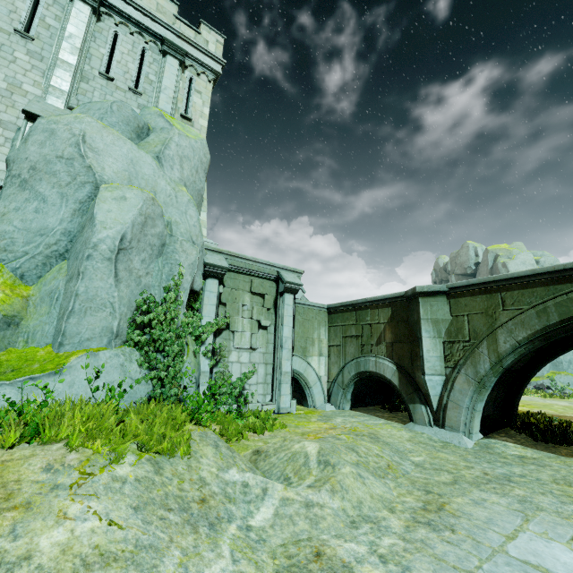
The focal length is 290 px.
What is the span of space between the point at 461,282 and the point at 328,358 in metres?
6.90

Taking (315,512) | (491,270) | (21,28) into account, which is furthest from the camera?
(491,270)

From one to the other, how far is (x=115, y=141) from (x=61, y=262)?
3830 mm

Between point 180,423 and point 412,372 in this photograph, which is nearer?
point 180,423

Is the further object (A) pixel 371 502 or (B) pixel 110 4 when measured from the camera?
(B) pixel 110 4

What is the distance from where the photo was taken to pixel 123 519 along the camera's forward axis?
9.85 feet

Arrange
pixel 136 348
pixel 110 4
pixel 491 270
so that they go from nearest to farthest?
pixel 136 348
pixel 110 4
pixel 491 270

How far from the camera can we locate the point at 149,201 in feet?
24.4

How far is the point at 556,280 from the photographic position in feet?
25.3

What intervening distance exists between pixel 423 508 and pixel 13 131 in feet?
44.4

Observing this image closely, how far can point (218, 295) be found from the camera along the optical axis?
35.0ft

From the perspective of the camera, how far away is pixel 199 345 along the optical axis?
381 inches

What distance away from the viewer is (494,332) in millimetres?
8547

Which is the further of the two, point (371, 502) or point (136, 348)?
point (136, 348)

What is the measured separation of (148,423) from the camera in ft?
15.3

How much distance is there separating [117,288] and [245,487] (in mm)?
4985

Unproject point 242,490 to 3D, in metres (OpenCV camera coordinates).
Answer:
(-0.68, 3.15, 4.43)

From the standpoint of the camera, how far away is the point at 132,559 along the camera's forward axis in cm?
266

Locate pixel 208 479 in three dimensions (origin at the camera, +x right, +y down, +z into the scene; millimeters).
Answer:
(-1185, 2917, 4332)

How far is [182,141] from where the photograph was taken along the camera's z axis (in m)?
10.4

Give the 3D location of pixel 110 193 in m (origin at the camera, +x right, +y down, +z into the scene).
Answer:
(-4.33, -2.28, 7.05)

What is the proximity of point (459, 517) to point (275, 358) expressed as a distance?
7.89 m

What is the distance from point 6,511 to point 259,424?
6.64 meters
